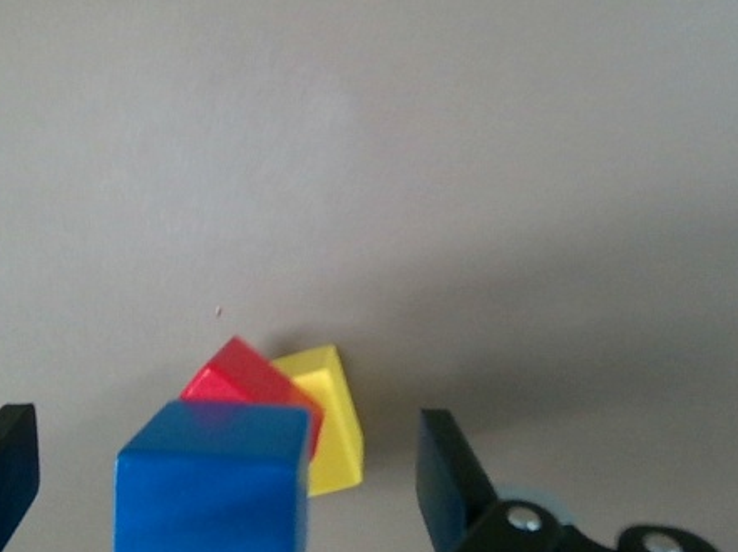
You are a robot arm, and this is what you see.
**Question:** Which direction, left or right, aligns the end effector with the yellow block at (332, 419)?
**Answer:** right

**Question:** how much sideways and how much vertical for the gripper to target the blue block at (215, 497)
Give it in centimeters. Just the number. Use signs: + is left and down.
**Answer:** (+0.4, +1.1)

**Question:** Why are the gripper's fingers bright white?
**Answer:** They're not white; they're black.

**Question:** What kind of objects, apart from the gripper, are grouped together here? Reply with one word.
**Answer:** Blocks

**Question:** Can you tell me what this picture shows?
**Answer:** A blue block, a red block and a yellow block are clustered together on a plain grey surface, with the black fingers of a gripper on either side.

